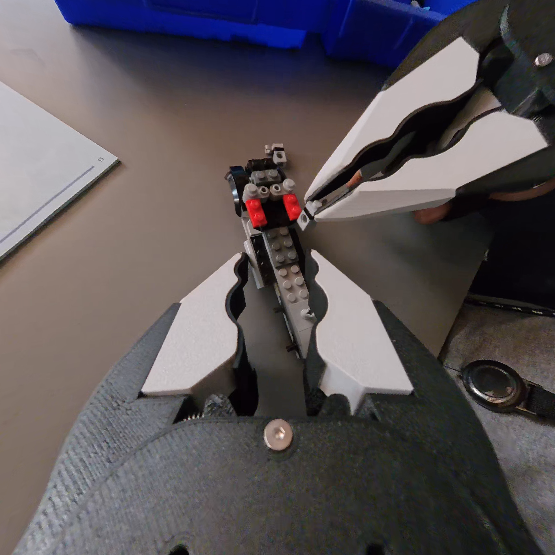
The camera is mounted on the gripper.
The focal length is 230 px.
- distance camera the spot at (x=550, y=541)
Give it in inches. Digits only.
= 4.6
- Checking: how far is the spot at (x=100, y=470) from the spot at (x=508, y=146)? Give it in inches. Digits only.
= 7.0
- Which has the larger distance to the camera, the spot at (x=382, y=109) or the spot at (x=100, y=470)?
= spot at (x=382, y=109)
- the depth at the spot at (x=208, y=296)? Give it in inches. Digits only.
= 3.8
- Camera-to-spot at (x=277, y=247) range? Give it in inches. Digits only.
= 5.5
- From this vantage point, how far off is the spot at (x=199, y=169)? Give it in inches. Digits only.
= 6.6
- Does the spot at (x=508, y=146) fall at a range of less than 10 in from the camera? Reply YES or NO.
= YES
